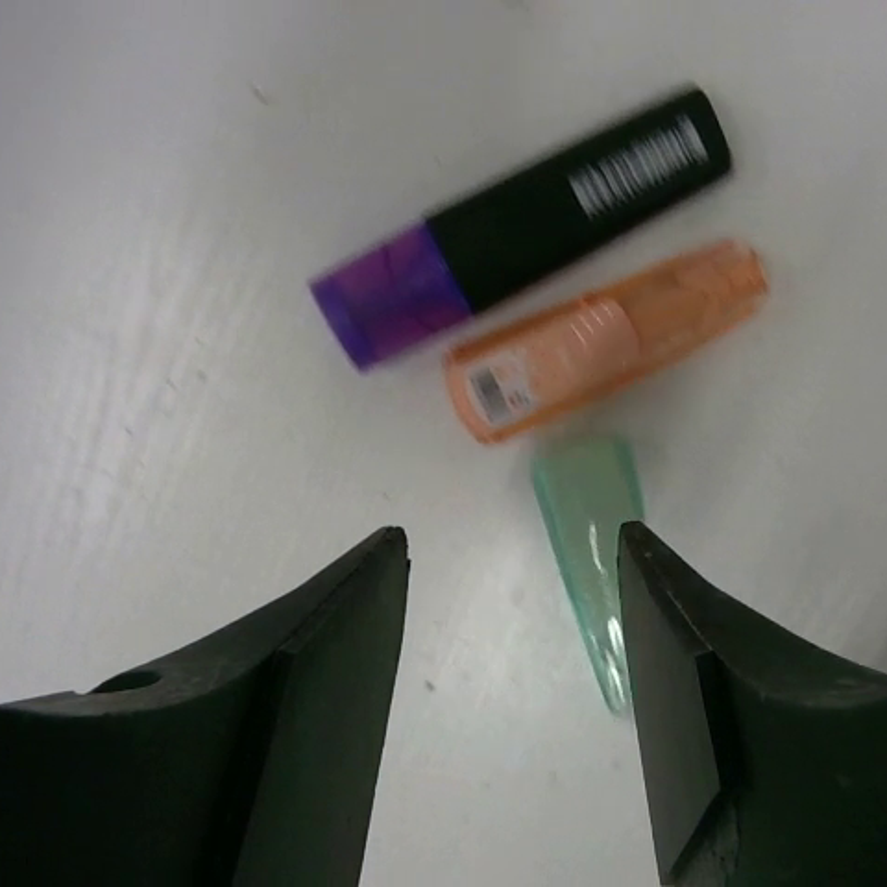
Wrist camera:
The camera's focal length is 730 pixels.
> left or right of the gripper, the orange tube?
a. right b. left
a
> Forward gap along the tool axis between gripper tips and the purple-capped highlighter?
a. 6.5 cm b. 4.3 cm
a
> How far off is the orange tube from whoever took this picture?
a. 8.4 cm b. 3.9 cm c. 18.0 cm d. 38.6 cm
c
